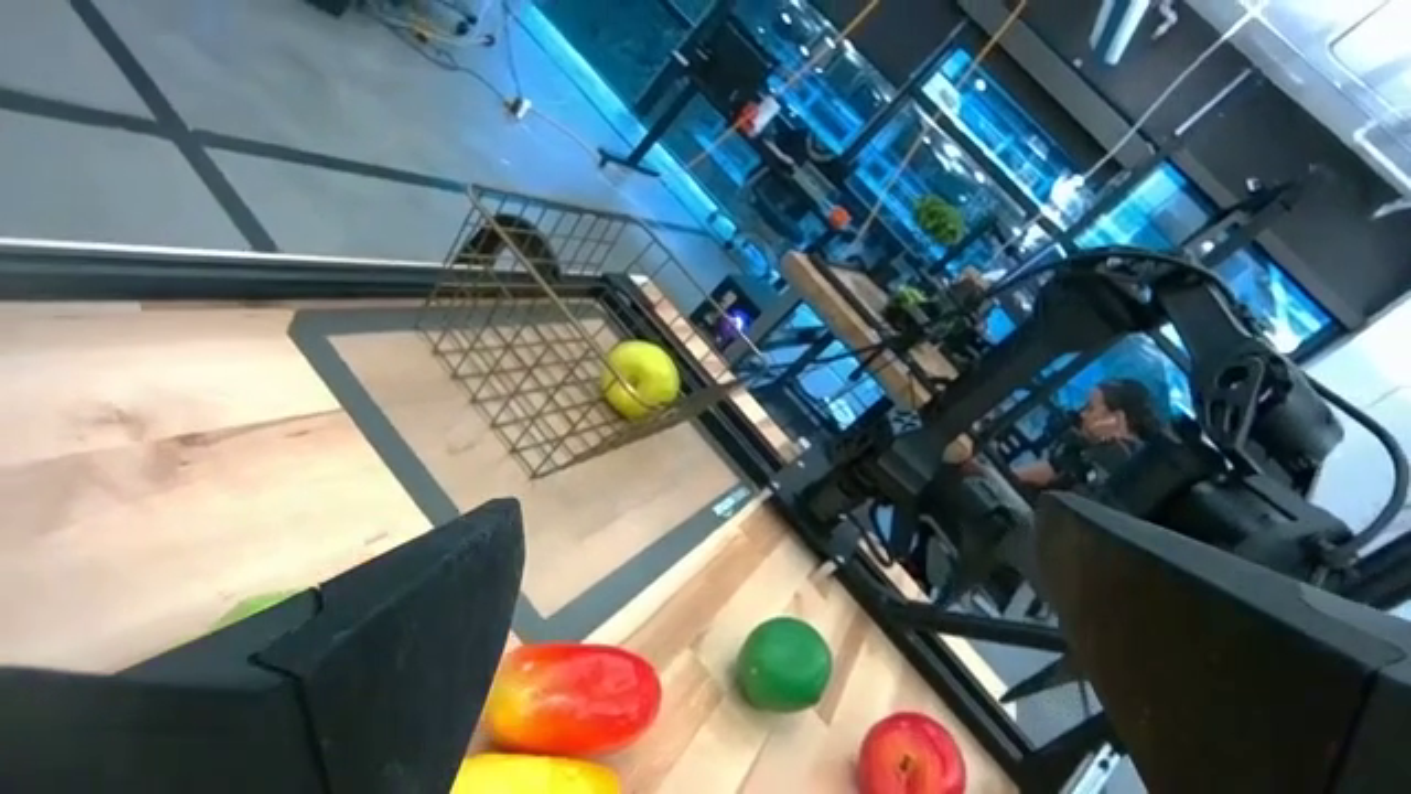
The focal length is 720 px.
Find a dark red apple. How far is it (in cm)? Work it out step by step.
Location: (909, 762)
Edge pixels: (860, 753), (960, 753)
Span in pixels = 960 - 860 = 100 px
Physical span: about 7.8 cm
Depth = focal length * physical span / span in pixels = 720 * 7.8 / 100 = 56.2 cm
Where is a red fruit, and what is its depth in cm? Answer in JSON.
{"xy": [576, 693], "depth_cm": 36.3}
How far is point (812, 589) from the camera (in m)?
0.755
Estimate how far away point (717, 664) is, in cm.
55.7
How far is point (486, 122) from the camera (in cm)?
349.4
